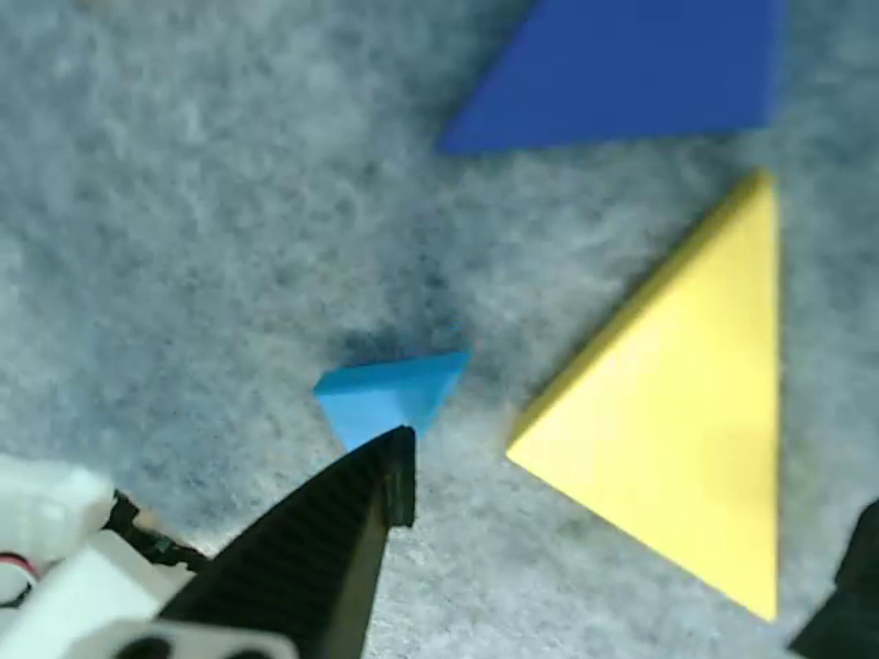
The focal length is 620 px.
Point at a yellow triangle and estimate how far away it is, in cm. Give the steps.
Location: (673, 427)
Endpoints: (542, 394), (779, 396)
Apparent size = √((779 − 542)² + (396 − 394)²) = 237 px
Real size ≈ 4.1 cm
Depth = focal length × real size / apparent size = 620 × 4.1 / 237 = 10.7 cm
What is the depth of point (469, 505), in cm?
14.6
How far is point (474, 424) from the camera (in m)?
0.13
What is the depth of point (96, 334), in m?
0.15
